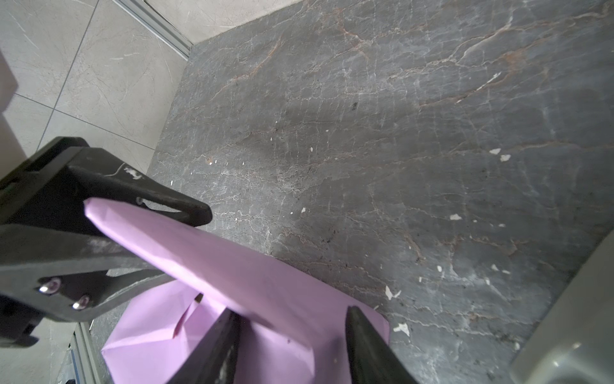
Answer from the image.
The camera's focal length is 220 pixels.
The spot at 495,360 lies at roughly 14 centimetres from the camera.
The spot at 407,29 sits 22 centimetres from the camera.
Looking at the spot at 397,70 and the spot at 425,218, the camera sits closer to the spot at 425,218.
